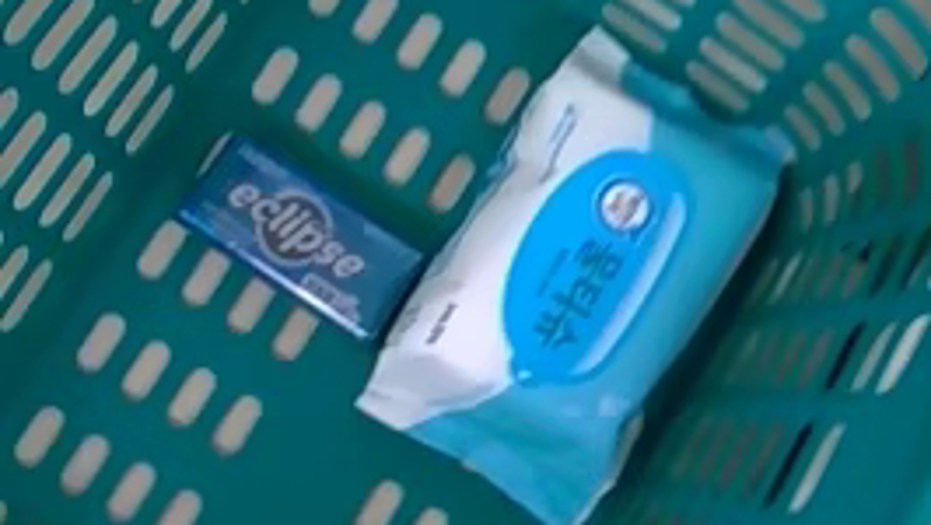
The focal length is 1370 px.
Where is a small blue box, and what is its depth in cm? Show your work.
Position in the image: (257, 204)
Endpoints: (204, 175), (398, 300)
Size in the image = √((398 - 204)² + (300 - 175)²) = 231 px
Actual size ≈ 7.6 cm
Depth = focal length · actual size / size in the image = 1370 · 7.6 / 231 = 45.1 cm
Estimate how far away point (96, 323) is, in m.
0.466
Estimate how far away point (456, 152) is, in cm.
48.1
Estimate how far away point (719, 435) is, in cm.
41.0
